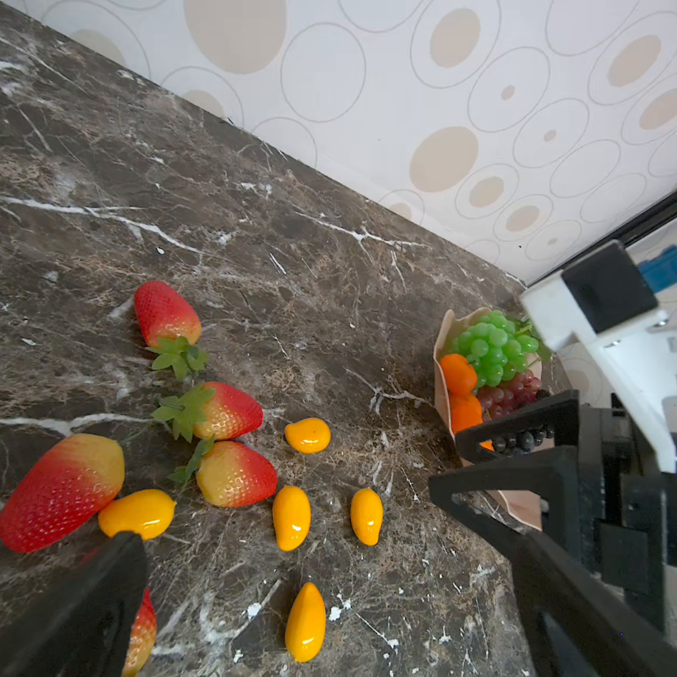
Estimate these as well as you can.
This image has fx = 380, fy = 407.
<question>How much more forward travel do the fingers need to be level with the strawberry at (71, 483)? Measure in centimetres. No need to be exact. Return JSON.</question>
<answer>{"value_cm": 8}</answer>
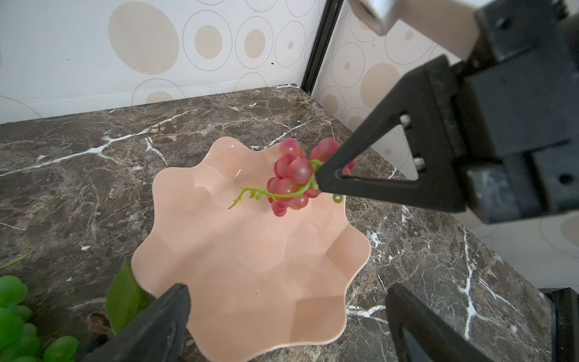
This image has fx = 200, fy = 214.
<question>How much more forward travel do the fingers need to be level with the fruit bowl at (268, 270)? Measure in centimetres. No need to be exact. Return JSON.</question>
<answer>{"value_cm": 12}</answer>
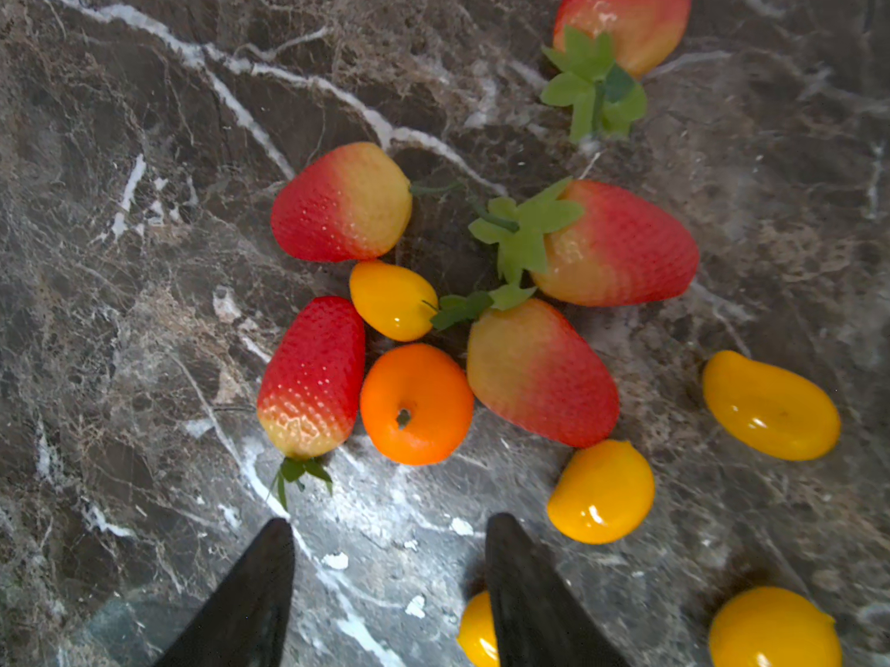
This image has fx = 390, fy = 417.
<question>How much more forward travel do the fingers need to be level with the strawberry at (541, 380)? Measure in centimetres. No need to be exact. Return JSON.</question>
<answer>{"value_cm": 5}</answer>
